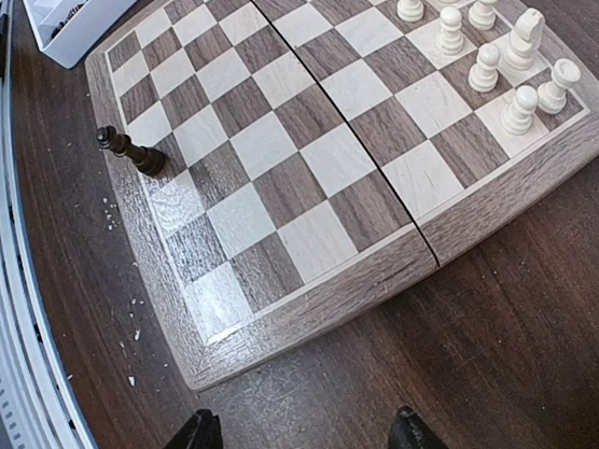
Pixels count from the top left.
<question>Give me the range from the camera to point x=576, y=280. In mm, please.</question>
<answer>Around 156 mm.</answer>
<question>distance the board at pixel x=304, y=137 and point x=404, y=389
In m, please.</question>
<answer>Around 0.141 m.</answer>
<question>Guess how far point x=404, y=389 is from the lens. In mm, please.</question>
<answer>Around 171 mm.</answer>
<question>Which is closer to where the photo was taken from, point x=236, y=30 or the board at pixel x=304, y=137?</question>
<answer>The board at pixel x=304, y=137.</answer>
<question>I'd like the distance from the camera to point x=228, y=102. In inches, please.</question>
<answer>Around 8.1 in.</answer>
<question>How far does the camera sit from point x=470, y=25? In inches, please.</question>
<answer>Around 6.9 in.</answer>
